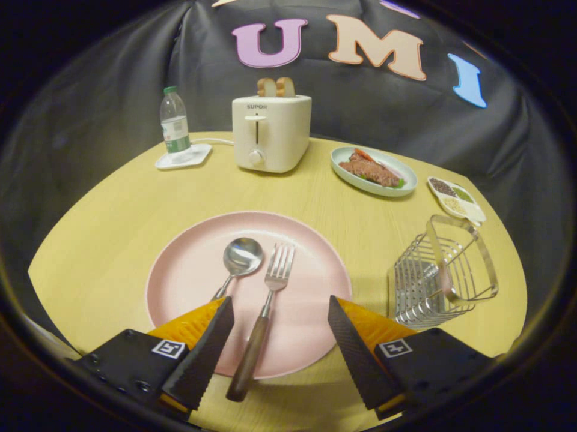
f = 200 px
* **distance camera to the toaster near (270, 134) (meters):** 0.319
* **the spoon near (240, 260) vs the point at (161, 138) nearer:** spoon near (240, 260)
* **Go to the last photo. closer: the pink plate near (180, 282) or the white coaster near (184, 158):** pink plate
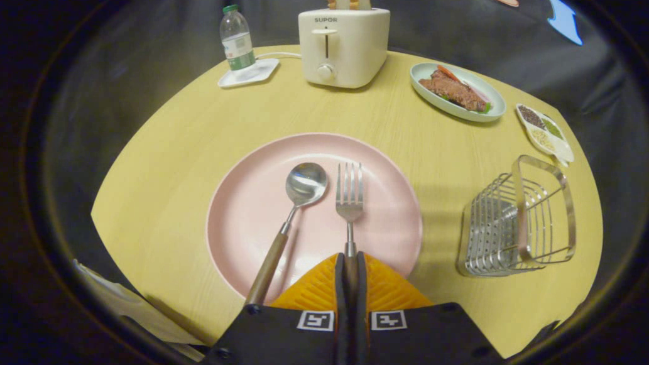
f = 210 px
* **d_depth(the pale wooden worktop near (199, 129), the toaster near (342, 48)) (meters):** 0.082
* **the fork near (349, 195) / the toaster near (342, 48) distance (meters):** 0.255
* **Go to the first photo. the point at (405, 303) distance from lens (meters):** 0.149
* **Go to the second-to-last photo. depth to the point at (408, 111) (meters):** 0.471
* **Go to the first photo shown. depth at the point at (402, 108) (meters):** 0.472
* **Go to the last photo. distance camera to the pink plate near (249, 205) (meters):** 0.225
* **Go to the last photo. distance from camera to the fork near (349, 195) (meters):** 0.200
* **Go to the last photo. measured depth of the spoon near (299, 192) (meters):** 0.221
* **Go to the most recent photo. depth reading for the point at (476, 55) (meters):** 0.365
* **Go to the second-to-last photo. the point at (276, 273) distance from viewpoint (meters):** 0.217
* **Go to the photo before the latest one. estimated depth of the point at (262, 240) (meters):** 0.252
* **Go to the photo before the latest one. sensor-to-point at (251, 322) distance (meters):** 0.170
